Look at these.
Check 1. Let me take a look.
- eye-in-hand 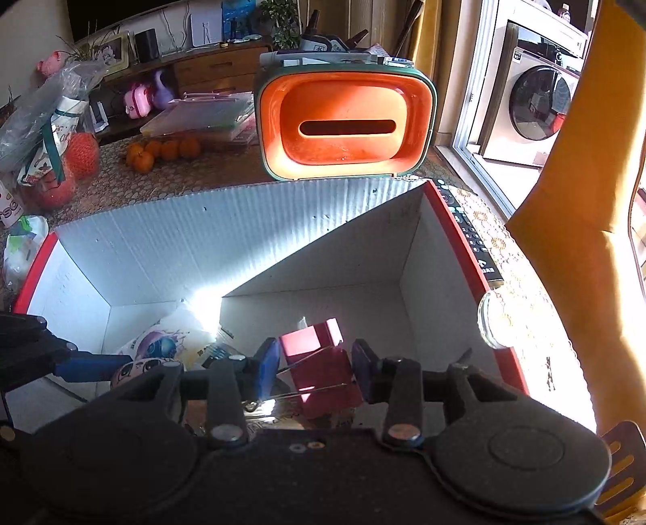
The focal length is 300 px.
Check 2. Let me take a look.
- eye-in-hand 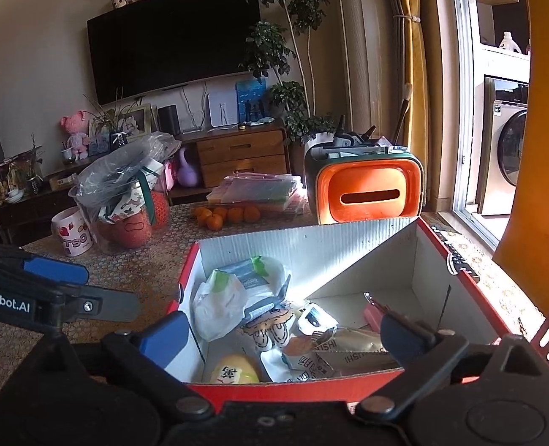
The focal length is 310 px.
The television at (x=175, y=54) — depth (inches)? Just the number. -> 69.6
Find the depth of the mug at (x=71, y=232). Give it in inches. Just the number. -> 24.0
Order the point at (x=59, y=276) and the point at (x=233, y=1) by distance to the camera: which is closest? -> point at (x=59, y=276)
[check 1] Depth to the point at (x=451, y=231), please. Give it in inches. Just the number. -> 6.0
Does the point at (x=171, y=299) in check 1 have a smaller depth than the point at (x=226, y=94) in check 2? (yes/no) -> Yes.
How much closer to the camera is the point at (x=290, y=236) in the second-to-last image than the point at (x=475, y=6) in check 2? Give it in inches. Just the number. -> 34.4
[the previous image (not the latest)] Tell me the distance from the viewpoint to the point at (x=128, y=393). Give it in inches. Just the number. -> 2.6
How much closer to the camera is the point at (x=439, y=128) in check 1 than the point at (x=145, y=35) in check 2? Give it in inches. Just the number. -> 14.9
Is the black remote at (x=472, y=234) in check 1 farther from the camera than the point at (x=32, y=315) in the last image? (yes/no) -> Yes.
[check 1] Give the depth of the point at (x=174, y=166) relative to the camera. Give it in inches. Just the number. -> 15.7
